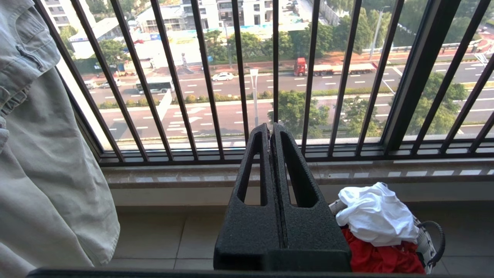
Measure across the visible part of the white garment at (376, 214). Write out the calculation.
Real size ≈ 22.4 cm
Endpoints: (374, 184), (379, 246)
Apparent size = √((379 − 374)² + (246 − 184)²) = 62 px
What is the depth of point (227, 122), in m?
1.10
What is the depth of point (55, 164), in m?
0.56
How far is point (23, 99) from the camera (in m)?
0.48
